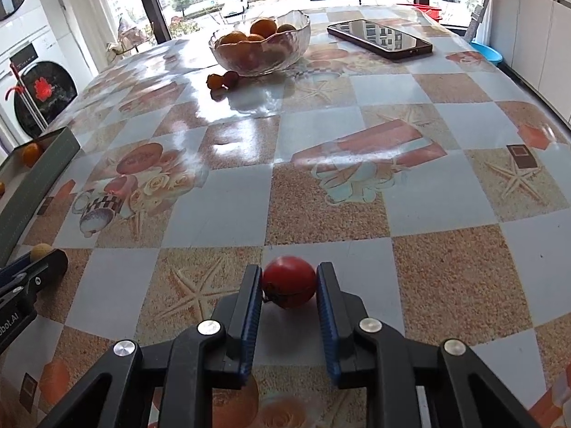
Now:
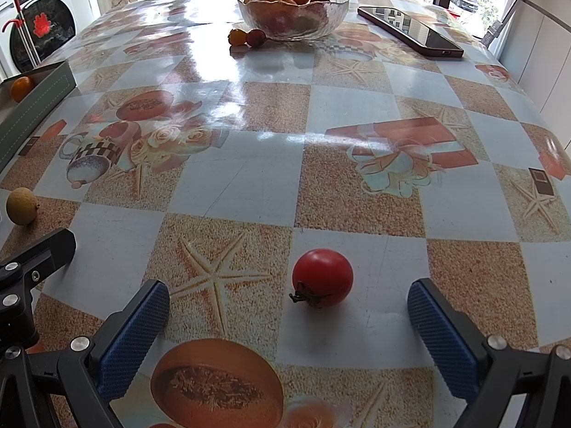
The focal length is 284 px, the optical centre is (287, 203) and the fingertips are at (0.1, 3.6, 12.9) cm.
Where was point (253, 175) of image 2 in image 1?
[229, 206]
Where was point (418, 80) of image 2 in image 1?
[384, 86]
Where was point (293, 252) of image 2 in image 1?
[264, 267]
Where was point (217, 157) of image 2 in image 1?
[199, 195]
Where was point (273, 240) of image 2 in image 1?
[247, 259]
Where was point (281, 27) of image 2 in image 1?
[251, 64]
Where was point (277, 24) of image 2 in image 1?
[248, 62]
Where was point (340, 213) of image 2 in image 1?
[306, 227]
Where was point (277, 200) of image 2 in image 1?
[249, 224]
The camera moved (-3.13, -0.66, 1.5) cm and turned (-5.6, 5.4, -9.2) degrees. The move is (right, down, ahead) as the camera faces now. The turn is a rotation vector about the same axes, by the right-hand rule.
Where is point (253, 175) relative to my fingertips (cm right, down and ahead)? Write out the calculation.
In image 1: (229, 206)
Lens distortion: small
Corrected for the turn = (229, 206) rotated by (5.6, -5.4, 9.2) degrees = (203, 166)
Parallax in x = 203 - 253 = -50 px
Pixels from centre = 203 - 287 = -84 px
Depth = (focal length × move right - pixels from centre × move ahead) / parallax = (284 × (-3.13) - (-84) × 1.5) / (-50) = (-888.92 - (-126)) / (-50) = -762.92 / (-50) = 15.3 cm
Right of the camera = (x - centre x) × depth / focal length = (253 - 287) × 15.3 / 284 = -1.8 cm
Down from the camera = (y - centre y) × depth / focal length = (175 - 203) × 15.3 / 284 = -1.5 cm
Offset = (right, down, depth) - fingertips = (-1.8, -1.5, 15.3) - (0.1, 3.6, 12.9) = (-1.9, -5.1, 2.4) cm
Between the fingers? no
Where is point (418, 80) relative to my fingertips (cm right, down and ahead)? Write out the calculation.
In image 1: (384, 86)
Lens distortion: too large to triangulate
Depth ≈ 21.8 cm
Right of the camera ≈ 11.8 cm
Down from the camera ≈ -11.1 cm
Offset = (right, down, depth) - fingertips = (11.8, -11.1, 21.8) - (0.1, 3.6, 12.9) = (11.7, -14.7, 8.9) cm
Between the fingers? no
